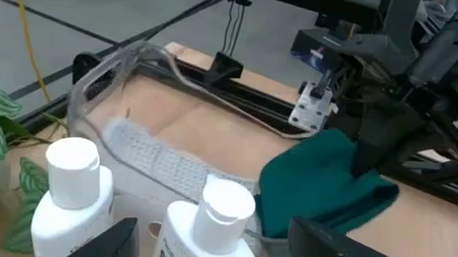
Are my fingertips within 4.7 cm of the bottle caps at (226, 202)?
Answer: nope
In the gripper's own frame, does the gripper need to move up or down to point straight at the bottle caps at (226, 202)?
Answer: down
